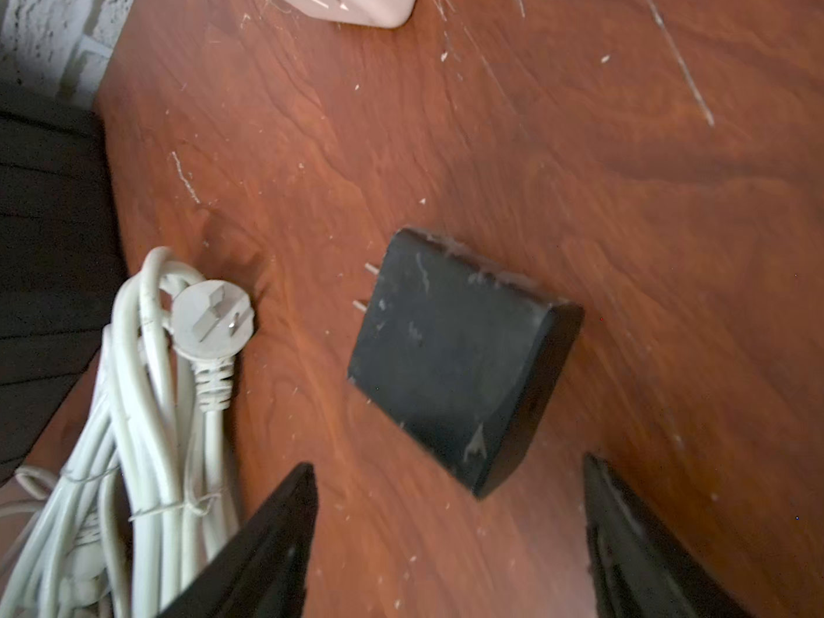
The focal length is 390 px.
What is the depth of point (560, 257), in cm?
10.8
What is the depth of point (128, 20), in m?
0.306
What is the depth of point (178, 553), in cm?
15.8
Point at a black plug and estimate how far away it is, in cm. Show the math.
Pixel: (458, 354)
Edges: (417, 443), (494, 264)
Apparent span = sqrt((494 - 417)^2 + (443 - 264)^2) = 195 px
Actual span ≈ 4.7 cm
Depth = focal length * actual span / apparent span = 390 * 4.7 / 195 = 9.4 cm
